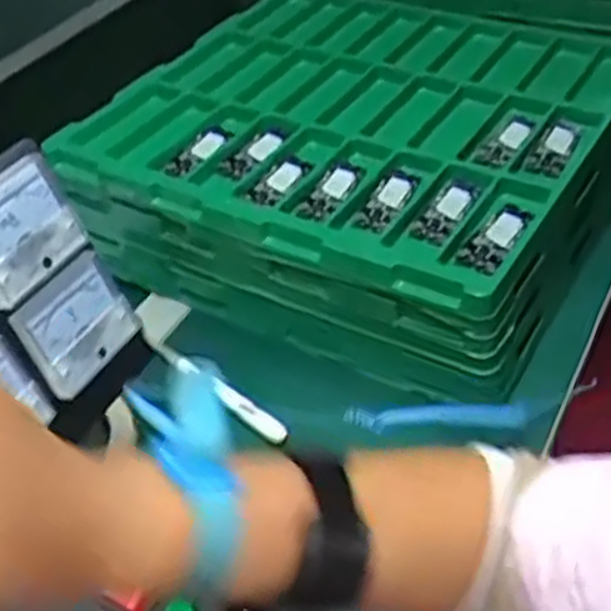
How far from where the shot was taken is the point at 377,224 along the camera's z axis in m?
0.61

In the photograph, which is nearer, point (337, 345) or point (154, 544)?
point (154, 544)

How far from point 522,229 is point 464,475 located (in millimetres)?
259

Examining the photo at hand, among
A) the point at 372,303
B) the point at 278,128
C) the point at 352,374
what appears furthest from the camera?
the point at 278,128

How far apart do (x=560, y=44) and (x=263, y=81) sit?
1.070ft

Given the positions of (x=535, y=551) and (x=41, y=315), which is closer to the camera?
(x=535, y=551)

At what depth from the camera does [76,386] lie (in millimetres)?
472

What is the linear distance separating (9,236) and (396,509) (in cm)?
24.3

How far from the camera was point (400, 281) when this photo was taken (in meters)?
0.55

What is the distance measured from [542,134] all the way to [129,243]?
0.35 meters

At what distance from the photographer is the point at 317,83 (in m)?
0.90

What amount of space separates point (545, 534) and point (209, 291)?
395 mm

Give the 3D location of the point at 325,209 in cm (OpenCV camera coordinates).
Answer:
(1.5, -7.2, 63.0)

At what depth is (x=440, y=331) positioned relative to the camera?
565 mm

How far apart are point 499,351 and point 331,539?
0.865 ft

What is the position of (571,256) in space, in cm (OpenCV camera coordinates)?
(21.8, -4.0, 68.8)

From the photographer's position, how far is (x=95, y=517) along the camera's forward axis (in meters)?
0.27

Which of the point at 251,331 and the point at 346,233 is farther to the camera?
the point at 251,331

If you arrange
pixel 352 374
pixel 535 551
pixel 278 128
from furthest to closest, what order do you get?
1. pixel 278 128
2. pixel 352 374
3. pixel 535 551

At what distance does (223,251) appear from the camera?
2.094 ft

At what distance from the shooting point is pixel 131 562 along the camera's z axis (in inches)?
10.83

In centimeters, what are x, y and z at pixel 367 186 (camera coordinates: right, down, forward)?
(4.8, -9.0, 63.9)

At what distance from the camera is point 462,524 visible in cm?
37.7
